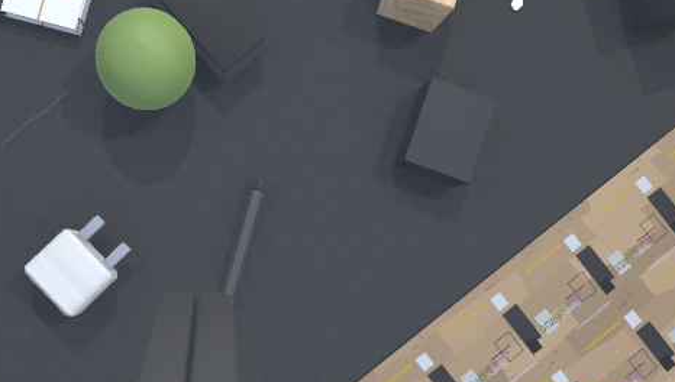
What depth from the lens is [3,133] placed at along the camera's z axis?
31.6cm

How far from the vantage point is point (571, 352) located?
3.540 feet

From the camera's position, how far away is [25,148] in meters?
0.32

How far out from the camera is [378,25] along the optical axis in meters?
0.37

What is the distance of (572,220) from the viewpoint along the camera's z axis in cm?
110.5

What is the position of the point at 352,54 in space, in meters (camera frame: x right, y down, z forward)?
(0.008, -0.087, 0.364)

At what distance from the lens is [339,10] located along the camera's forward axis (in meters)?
0.36

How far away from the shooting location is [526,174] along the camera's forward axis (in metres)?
0.38

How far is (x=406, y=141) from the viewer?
13.89 inches
